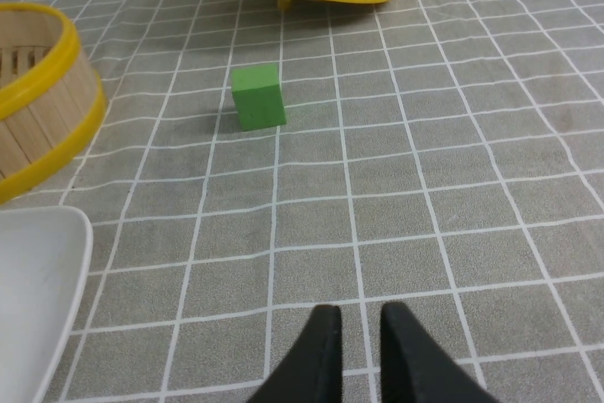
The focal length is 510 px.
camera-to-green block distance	38.1 centimetres
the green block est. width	3.6 centimetres
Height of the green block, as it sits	3.6 centimetres
